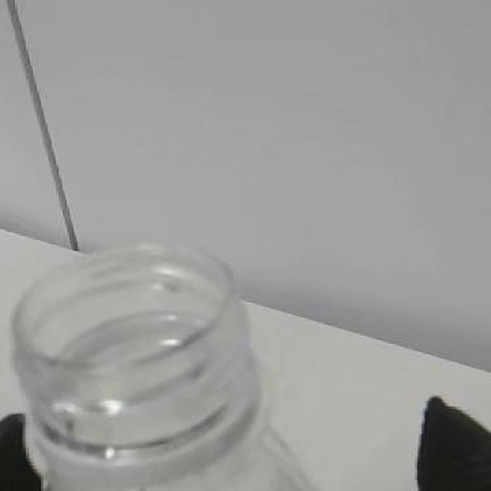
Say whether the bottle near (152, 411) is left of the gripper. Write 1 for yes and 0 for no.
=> 1
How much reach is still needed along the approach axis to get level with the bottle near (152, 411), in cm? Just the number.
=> 17.6
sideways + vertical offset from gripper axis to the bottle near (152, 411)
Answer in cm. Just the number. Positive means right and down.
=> (-3.5, 11.0)
